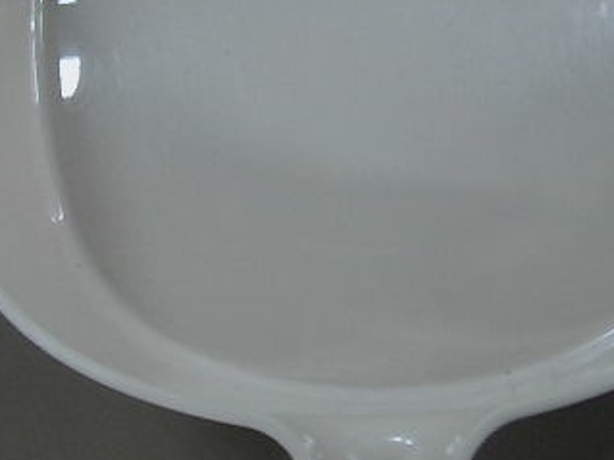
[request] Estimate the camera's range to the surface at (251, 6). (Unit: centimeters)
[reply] 27.0 cm
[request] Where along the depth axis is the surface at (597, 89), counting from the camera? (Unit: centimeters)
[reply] 25.0 cm
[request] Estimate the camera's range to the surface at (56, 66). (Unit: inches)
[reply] 10.8 in
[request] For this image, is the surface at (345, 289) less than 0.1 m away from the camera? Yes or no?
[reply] no
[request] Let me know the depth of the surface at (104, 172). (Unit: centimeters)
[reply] 26.3 cm
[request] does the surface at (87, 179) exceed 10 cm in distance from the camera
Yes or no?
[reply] yes
